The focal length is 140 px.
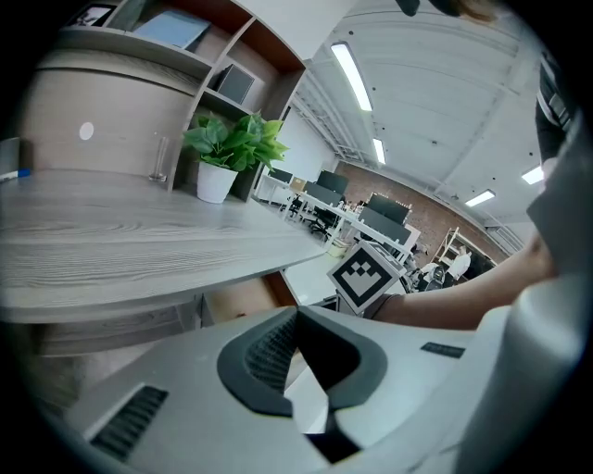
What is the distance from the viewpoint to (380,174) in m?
4.218

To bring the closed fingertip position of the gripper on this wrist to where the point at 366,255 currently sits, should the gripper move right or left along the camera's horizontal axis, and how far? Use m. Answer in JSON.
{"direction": "right", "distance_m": 0.078}

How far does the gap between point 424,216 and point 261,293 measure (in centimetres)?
531.3

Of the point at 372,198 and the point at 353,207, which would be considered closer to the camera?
the point at 372,198

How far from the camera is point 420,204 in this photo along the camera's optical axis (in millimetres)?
3555

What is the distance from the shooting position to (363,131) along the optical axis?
289.8 centimetres

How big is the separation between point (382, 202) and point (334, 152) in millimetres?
3643

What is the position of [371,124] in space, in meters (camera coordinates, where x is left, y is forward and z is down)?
(-1.737, 2.462, -2.471)

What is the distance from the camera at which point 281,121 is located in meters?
0.322

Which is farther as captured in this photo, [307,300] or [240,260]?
[307,300]

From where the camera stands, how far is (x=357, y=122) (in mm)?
2663

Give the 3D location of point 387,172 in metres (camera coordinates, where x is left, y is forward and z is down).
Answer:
(-3.190, 4.051, -2.078)

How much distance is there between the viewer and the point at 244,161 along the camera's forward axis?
0.311m

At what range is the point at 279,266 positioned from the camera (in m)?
0.224

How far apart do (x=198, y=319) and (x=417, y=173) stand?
17.603 feet

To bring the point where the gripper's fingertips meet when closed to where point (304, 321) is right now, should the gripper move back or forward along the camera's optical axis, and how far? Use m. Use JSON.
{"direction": "back", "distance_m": 0.018}

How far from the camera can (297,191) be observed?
272.2 cm

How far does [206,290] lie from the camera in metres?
0.131

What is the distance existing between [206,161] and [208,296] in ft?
0.908

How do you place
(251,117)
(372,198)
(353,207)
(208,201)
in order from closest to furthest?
(251,117)
(208,201)
(372,198)
(353,207)

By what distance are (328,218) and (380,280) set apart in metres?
3.021

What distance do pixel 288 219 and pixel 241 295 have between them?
312.6cm

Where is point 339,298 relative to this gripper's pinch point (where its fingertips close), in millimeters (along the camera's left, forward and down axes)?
(-47, 47, 27)

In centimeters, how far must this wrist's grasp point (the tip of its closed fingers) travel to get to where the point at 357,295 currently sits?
7.4

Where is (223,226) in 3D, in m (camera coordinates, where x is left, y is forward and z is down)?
(0.140, 0.259, -0.014)

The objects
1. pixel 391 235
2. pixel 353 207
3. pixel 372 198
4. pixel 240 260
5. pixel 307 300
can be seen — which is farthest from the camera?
pixel 353 207

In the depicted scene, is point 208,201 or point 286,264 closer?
point 286,264
